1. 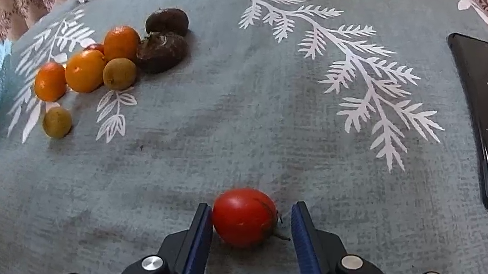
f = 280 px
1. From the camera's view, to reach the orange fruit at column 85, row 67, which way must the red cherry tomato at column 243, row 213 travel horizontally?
Left
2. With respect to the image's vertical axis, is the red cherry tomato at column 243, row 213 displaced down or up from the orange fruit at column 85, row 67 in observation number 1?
Down
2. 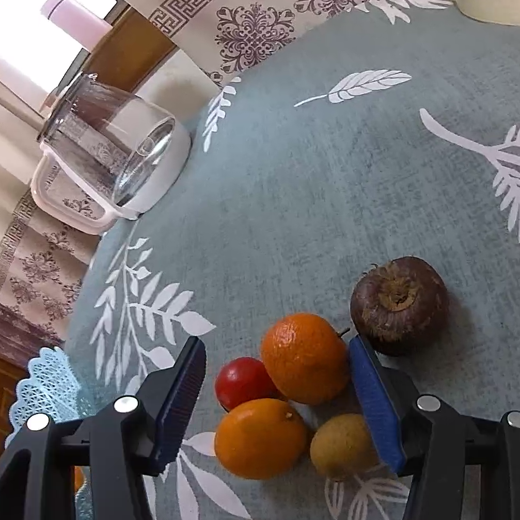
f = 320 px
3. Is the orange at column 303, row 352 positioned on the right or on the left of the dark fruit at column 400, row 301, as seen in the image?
Left
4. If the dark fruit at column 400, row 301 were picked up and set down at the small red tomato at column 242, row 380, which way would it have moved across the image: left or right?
Left
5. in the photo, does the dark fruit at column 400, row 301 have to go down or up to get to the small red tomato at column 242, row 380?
Down
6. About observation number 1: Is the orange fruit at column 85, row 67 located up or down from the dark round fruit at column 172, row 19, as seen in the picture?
Down
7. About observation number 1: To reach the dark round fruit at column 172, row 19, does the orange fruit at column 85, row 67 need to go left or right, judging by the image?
Right
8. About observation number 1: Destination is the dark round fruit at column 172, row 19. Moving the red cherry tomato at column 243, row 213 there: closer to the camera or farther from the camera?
Farther
